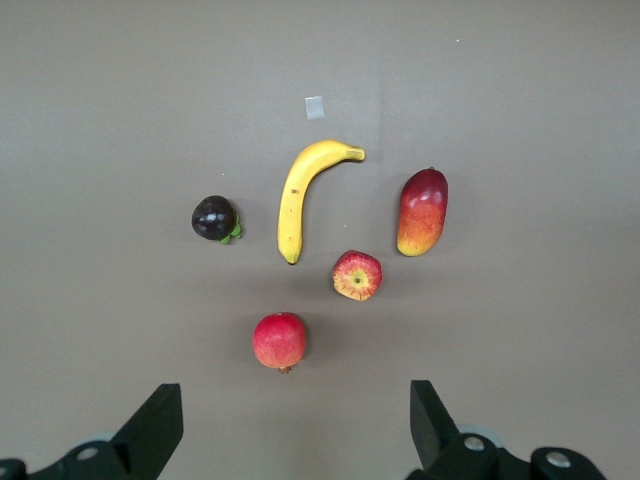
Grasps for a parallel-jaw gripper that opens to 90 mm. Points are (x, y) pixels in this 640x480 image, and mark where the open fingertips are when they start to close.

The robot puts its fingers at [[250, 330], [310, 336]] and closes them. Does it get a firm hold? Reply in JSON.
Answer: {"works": true}

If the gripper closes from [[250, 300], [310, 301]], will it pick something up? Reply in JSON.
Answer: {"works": false, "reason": "misses"}

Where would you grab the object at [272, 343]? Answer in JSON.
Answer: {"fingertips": [[250, 328], [309, 349]]}

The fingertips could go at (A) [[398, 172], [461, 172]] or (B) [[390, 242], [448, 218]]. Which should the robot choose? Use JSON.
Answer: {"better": "B", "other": "slips"}

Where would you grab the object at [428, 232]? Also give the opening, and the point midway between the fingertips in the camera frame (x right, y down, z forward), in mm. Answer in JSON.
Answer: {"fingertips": [[391, 210], [450, 212]], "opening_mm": 81, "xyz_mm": [135, -45, 533]}

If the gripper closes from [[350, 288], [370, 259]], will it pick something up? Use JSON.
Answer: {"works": false, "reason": "too_narrow"}

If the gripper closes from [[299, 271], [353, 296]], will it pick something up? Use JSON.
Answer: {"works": false, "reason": "finger_hits_object"}

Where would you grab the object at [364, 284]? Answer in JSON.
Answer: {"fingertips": [[326, 278], [387, 266]]}

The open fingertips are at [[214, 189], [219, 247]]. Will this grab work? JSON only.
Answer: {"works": true}

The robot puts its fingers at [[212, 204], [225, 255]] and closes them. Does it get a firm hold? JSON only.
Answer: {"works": false, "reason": "finger_hits_object"}

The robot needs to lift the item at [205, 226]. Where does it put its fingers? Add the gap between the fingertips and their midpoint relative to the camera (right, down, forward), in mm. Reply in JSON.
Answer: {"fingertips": [[206, 189], [226, 247]], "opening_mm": 85, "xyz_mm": [-150, -36, 546]}

